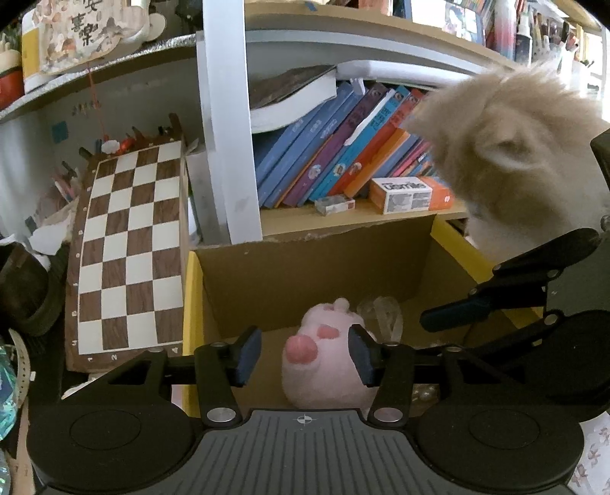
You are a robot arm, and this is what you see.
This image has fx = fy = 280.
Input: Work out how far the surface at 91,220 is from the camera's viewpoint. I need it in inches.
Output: 10.2
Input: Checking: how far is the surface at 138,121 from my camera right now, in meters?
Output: 0.442
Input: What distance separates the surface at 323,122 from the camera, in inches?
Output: 14.5
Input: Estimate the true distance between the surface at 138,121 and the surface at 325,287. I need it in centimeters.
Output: 49.4
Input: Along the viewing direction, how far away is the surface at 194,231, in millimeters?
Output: 399
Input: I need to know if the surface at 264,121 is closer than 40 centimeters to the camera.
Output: Yep.
